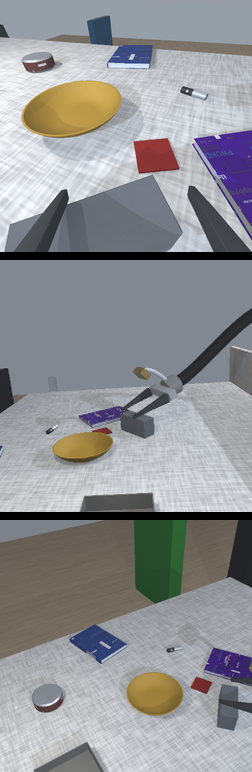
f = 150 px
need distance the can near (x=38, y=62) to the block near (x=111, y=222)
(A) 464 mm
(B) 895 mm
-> A
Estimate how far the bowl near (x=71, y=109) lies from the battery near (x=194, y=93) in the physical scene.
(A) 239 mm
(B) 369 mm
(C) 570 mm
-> A
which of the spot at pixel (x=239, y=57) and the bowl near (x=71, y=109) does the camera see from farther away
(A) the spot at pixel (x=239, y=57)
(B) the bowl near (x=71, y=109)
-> A
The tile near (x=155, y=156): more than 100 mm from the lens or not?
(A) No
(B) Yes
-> B
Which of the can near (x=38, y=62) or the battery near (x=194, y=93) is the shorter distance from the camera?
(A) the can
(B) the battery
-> B
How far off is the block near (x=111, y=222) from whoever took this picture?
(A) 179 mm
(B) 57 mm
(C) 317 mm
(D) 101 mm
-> D
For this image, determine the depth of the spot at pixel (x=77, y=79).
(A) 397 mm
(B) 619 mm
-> A
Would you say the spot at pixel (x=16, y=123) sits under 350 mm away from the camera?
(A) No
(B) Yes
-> B
